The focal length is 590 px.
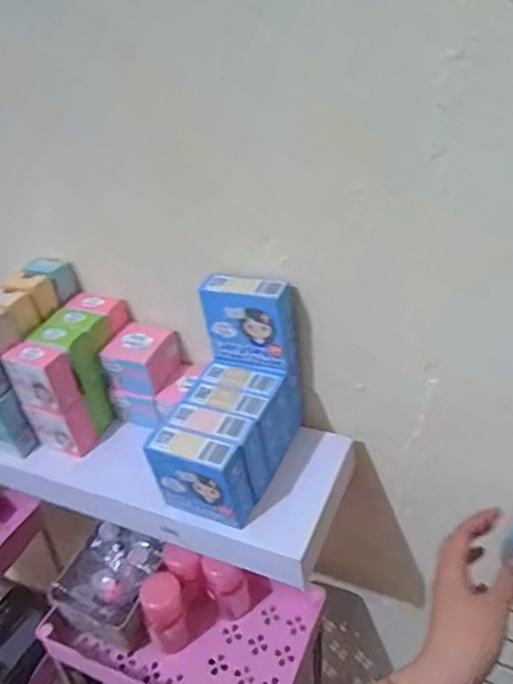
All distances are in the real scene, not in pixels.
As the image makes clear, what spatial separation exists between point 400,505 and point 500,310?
0.827 ft

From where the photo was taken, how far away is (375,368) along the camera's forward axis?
1.859 ft

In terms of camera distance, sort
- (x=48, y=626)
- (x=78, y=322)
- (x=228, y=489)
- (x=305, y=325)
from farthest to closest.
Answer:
1. (x=48, y=626)
2. (x=78, y=322)
3. (x=305, y=325)
4. (x=228, y=489)

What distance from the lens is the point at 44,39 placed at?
50.8cm

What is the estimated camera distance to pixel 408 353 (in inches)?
21.62

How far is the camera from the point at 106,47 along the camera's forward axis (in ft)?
1.788

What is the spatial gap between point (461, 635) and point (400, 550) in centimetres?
34.2

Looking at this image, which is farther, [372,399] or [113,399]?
[113,399]

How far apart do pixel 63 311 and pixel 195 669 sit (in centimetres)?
43.3

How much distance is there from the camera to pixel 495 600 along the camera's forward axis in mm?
446

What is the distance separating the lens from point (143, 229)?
0.709 metres

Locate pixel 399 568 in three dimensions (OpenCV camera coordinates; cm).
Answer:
(18.2, 28.8, 76.2)

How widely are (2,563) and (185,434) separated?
43.2cm

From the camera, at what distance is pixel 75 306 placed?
0.654 metres

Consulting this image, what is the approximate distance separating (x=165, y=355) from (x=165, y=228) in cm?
17.9

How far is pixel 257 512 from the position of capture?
55.2 centimetres

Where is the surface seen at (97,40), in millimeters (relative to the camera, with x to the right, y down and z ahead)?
(-148, -279, 534)

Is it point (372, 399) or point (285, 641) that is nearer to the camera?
point (372, 399)

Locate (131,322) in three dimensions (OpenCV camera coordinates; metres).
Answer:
(-0.141, -0.023, 0.663)

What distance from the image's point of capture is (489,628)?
0.434 meters

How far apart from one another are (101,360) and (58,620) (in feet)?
1.064

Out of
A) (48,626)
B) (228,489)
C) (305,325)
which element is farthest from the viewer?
(48,626)

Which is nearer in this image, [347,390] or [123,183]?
[347,390]
